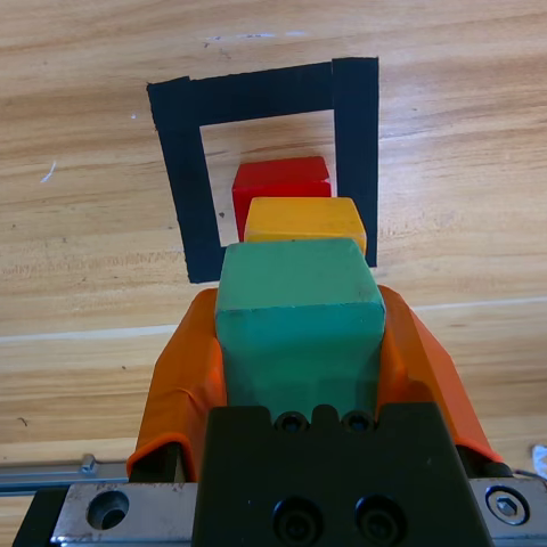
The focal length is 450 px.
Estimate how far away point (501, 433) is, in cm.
29.8
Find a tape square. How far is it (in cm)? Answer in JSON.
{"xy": [260, 87], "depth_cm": 19.9}
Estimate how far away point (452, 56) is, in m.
0.19
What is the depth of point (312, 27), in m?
0.19
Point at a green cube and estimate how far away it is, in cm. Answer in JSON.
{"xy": [299, 315], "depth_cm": 10.9}
